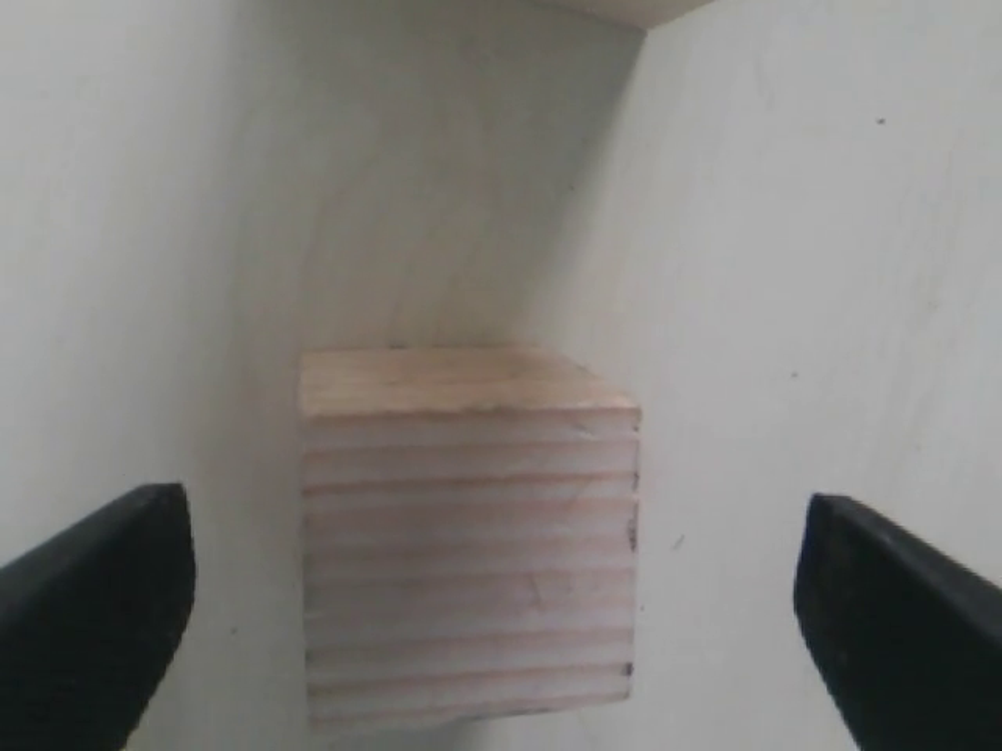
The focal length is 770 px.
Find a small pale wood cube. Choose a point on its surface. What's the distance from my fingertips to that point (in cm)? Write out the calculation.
Where the fingertips would meet: pixel (508, 545), depth: about 12.0 cm
Small pale wood cube: pixel (472, 473), depth: about 10.9 cm
Forward = object depth - fingertip depth = 10.9 - 12.0 = -1.1 cm
Right of the fingertips: about -0.5 cm
Down from the fingertips: about -1.3 cm
Straight-line distance = sqrt(forward^2 + right^2 + down^2) = sqrt((-1.1)^2 + (-0.5)^2 + (-1.3)^2) = 1.8 cm
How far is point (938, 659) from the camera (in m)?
0.09
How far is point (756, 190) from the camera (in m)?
0.17
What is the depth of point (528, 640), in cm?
11.5
